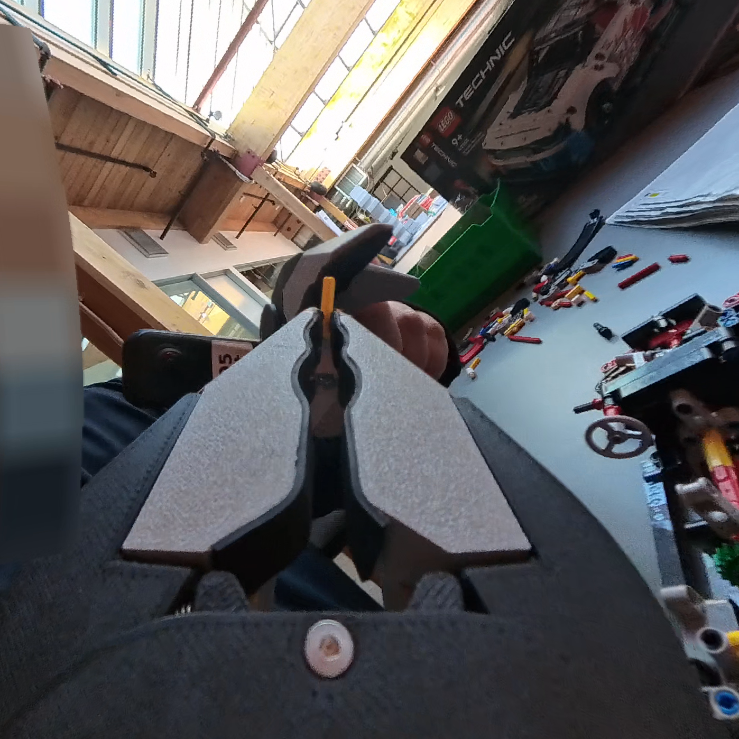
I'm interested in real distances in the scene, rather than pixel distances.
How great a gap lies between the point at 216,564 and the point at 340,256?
0.12 meters

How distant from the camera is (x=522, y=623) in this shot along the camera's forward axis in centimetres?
6.0

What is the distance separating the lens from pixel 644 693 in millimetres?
55

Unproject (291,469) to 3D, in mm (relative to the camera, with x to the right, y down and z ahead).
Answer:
(-15, 18, 77)

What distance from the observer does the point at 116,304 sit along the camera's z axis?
1.02 m

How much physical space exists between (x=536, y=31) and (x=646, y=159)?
257 millimetres

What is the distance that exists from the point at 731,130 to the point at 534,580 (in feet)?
1.75

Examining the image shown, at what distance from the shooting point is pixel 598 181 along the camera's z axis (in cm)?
65.6

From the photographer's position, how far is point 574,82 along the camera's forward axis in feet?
2.13

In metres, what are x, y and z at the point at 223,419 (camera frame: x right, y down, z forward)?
(-0.031, 0.010, 0.086)

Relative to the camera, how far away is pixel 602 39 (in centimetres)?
60.6

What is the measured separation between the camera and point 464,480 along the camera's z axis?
0.08 meters

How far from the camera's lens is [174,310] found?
113.7 cm

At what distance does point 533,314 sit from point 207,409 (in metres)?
0.46

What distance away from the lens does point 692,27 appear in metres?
0.57

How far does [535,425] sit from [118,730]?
0.33 metres

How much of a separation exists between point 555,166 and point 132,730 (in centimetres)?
84.7

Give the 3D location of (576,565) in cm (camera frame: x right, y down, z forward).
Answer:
(3.0, 2.9, 6.8)
